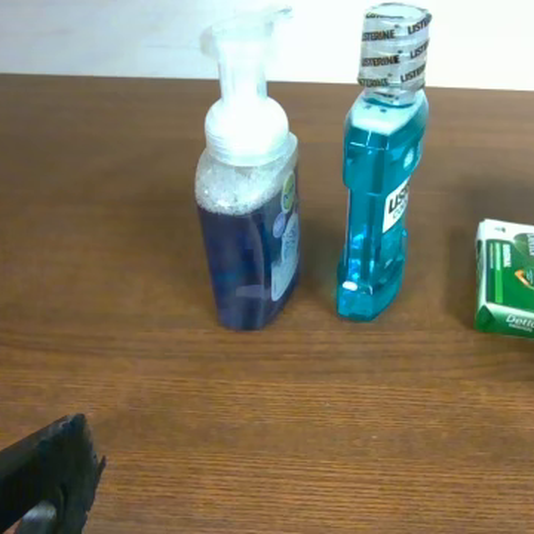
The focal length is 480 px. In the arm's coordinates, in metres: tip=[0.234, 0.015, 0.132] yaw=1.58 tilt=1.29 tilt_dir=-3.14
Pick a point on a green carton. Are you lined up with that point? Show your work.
Green carton: at (524, 298)
Where the gripper would land if lowered straight down: below the picture
Gap right in the picture ≈ 0.120 m
Gap up in the picture ≈ 0.155 m
Picture right, in the arm's axes = (cos(yaw), sin(yaw)) = (cos(1.58), sin(1.58)) = (-0.009, 1.000)
Picture up, in the arm's axes = (-sin(yaw), cos(yaw)) = (-1.000, -0.009)
Move = gap right × picture right + gap up × picture up = 0.120 × (-0.009, 1.000) + 0.155 × (-1.000, -0.009) = (-0.156, 0.119) m
Goal = tip + move = (0.234, 0.015) + (-0.156, 0.119) = (0.078, 0.134) m
Distance to move = √((-0.156)² + 0.119²) = 0.196 m
Lined up (within 0.02 m)? 0.196 ≥ 0.02, so no
